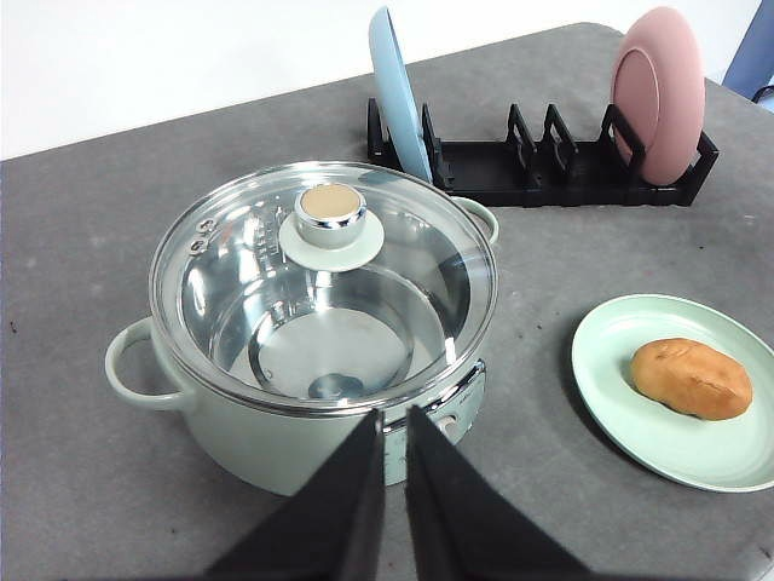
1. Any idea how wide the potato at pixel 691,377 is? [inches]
approximately 2.5 in
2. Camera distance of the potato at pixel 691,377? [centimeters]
approximately 46.1 cm
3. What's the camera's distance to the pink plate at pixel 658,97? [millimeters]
approximately 600 mm
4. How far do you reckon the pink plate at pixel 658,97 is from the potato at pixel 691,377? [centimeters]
approximately 31.6 cm
